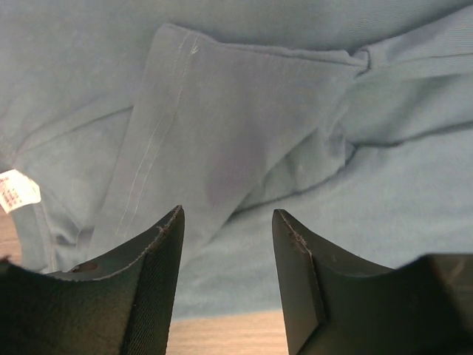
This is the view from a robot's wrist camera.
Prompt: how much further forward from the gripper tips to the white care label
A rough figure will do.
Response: roughly 43 millimeters

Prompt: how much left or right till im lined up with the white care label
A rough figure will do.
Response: 150 millimeters left

